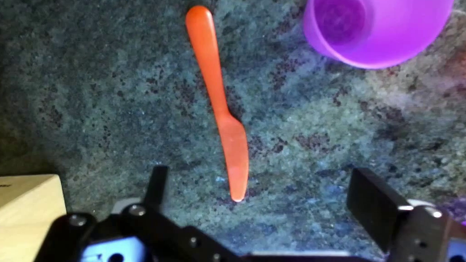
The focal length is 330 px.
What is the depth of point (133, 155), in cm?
31.6
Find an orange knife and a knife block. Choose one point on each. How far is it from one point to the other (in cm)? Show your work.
Orange knife: pixel (233, 143), depth: about 29.8 cm
Knife block: pixel (16, 206), depth: about 25.8 cm
Offset in the image plane: about 17.9 cm
Depth offset = 29.8 - 25.8 = 4.0 cm
Distance = sqrt(offset in the image plane^2 + depth offset^2) = sqrt(17.9^2 + 4.0^2) = 18.3 cm
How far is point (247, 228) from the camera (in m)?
0.317
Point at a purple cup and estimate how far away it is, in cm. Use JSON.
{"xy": [379, 19], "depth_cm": 25.6}
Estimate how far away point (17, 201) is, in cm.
26.0
